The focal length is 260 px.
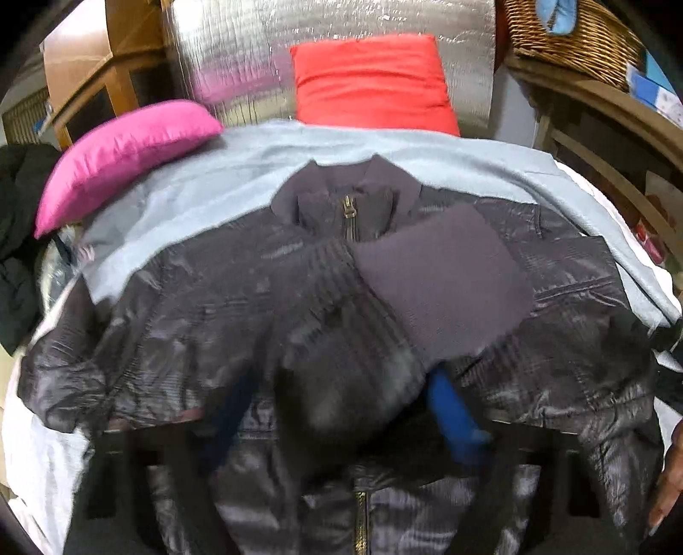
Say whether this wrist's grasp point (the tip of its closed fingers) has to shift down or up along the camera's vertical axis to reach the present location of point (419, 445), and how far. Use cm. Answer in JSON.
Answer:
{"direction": "down", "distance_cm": 4.5}

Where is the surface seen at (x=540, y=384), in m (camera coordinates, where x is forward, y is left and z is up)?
(0.124, -0.128, -0.058)

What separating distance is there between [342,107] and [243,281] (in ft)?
1.633

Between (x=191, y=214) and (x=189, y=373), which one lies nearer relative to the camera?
(x=189, y=373)

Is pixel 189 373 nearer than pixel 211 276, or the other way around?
pixel 189 373

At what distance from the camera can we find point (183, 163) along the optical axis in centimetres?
34.5

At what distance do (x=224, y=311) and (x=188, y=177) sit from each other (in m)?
0.295

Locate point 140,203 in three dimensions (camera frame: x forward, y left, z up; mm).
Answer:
(342, 354, 160)

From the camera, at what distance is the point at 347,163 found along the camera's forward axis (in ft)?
1.085

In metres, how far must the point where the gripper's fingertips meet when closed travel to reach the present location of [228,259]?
0.160

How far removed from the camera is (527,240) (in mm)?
193

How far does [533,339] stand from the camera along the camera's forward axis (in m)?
0.143

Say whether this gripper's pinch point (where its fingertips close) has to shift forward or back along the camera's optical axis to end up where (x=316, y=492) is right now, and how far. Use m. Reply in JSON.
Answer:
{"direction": "back", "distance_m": 0.022}

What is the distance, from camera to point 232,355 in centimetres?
17.4

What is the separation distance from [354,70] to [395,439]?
2.349ft

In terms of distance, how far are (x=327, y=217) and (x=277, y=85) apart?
0.686 m

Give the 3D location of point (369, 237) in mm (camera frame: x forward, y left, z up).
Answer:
(223, -25, 48)

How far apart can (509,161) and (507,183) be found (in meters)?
0.124

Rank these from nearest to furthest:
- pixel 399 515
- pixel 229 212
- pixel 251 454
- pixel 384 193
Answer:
1. pixel 399 515
2. pixel 251 454
3. pixel 384 193
4. pixel 229 212

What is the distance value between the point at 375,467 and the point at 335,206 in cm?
22.4

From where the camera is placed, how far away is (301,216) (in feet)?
0.825

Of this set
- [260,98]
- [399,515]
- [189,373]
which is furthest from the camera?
[260,98]

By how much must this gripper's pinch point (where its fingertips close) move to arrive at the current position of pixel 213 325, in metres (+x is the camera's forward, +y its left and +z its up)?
(0.060, 0.101, 0.009)

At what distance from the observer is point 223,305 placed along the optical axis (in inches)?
7.87

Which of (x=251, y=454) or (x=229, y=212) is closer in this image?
(x=251, y=454)

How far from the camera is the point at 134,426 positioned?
13.7 cm

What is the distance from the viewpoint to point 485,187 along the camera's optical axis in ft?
0.913
